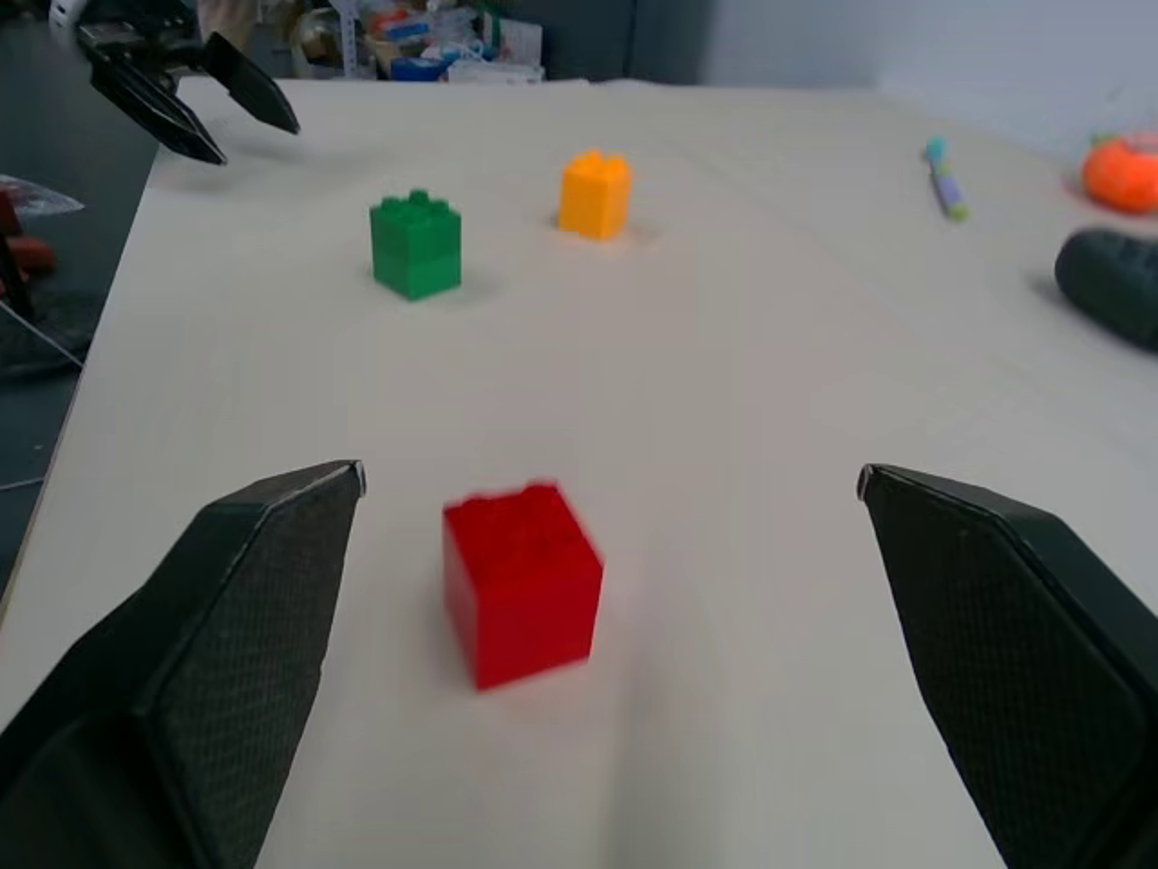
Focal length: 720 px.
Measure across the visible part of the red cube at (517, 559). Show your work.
Physical size: about 4.7 cm
Edges: (497, 495), (551, 668)
Apparent size = sqrt((551 - 497)^2 + (668 - 495)^2) = 181 px
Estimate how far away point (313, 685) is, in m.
0.082
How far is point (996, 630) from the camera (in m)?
0.071
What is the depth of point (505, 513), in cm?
17.8
